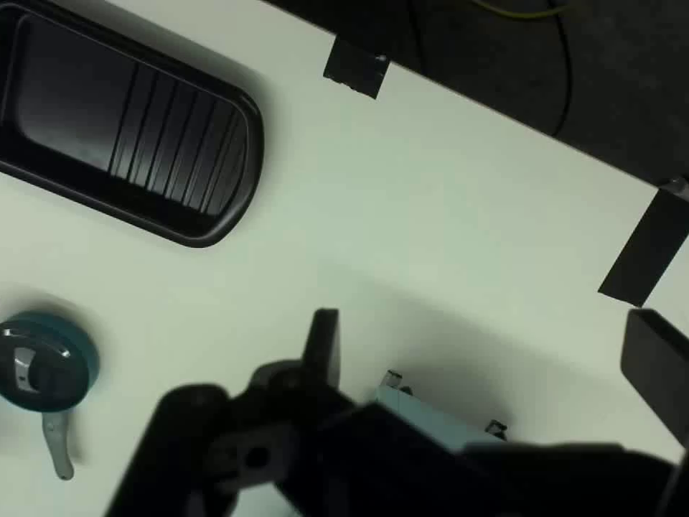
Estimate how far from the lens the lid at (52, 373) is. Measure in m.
0.556
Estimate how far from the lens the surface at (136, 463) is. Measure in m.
0.093
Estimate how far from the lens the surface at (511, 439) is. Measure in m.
0.585
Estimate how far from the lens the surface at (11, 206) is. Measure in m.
0.525
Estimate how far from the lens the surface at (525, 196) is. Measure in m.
0.479
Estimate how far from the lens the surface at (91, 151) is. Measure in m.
0.495
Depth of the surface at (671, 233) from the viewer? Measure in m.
0.479
